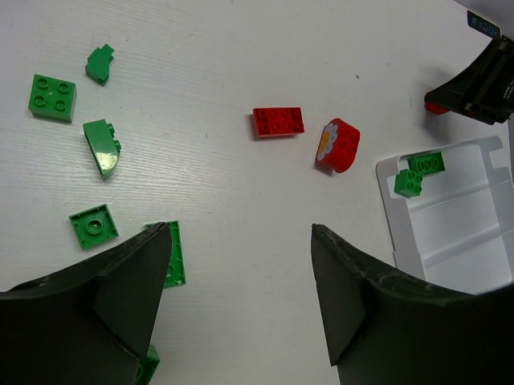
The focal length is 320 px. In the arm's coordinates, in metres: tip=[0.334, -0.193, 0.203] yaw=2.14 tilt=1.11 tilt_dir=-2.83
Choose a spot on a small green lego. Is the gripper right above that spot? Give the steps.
Small green lego: pixel (99, 132)
Where the gripper would land: (161, 239)
Offset right in the image ≈ -0.065 m
Offset up in the image ≈ 0.091 m
Image right, in the arm's axes = (cos(yaw), sin(yaw)) = (cos(2.14), sin(2.14)) = (-0.539, 0.842)
Image up, in the arm's axes = (-sin(yaw), cos(yaw)) = (-0.842, -0.539)
Move = offset right * image right + offset up * image up = -0.065 * (-0.539, 0.842) + 0.091 * (-0.842, -0.539) = (-0.042, -0.104) m
New position = tip + move = (0.334, -0.193) + (-0.042, -0.104) = (0.292, -0.297) m
Length of the move = sqrt((-0.042)^2 + (-0.104)^2) = 0.112 m
Lined up (within 0.02 m)? 0.112 >= 0.02, so no
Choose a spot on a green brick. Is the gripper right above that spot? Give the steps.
Green brick: pixel (407, 182)
Where the gripper would land: (161, 239)
Offset right in the image ≈ 0.329 m
Offset up in the image ≈ 0.083 m
Image right, in the arm's axes = (cos(yaw), sin(yaw)) = (cos(2.14), sin(2.14)) = (-0.539, 0.842)
Image up, in the arm's axes = (-sin(yaw), cos(yaw)) = (-0.842, -0.539)
Move = offset right * image right + offset up * image up = 0.329 * (-0.539, 0.842) + 0.083 * (-0.842, -0.539) = (-0.247, 0.232) m
New position = tip + move = (0.334, -0.193) + (-0.247, 0.232) = (0.087, 0.039) m
Length of the move = sqrt((-0.247)^2 + 0.232^2) = 0.339 m
Lined up (within 0.02 m)? 0.339 >= 0.02, so no
